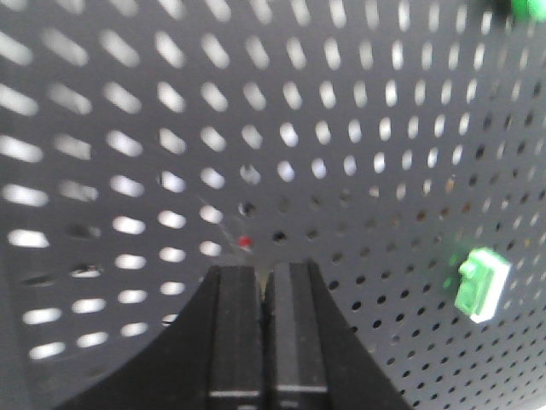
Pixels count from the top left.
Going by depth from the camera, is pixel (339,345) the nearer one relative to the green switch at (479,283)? Yes.
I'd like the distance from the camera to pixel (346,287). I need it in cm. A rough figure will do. 21 centimeters.
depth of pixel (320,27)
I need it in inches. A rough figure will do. 6 inches.
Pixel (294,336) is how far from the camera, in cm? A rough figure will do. 8 centimeters.
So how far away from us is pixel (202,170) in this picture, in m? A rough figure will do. 0.16 meters.
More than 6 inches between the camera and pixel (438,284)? Yes.
